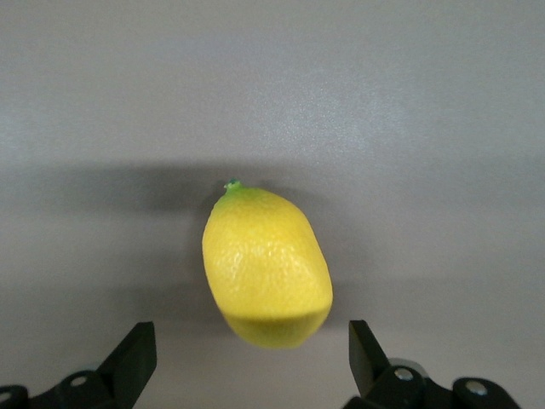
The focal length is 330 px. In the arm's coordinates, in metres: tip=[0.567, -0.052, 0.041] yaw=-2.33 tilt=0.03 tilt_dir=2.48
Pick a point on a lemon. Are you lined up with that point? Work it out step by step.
Lemon: at (267, 274)
Going straight down, the gripper lands at: (252, 325)
Error right in the image ≈ 0.008 m
Error up in the image ≈ 0.030 m
Image right, in the arm's axes = (cos(yaw), sin(yaw)) = (cos(-2.33), sin(-2.33)) = (-0.688, -0.725)
Image up, in the arm's axes = (-sin(yaw), cos(yaw)) = (0.725, -0.688)
Move = error right × image right + error up × image up = 0.008 × (-0.688, -0.725) + 0.030 × (0.725, -0.688) = (0.016, -0.026) m
New position = tip + move = (0.567, -0.052) + (0.016, -0.026) = (0.583, -0.078) m
Distance to move = √(0.016² + (-0.026)²) = 0.031 m
Lined up (within 0.02 m)? 0.031 ≥ 0.02, so no
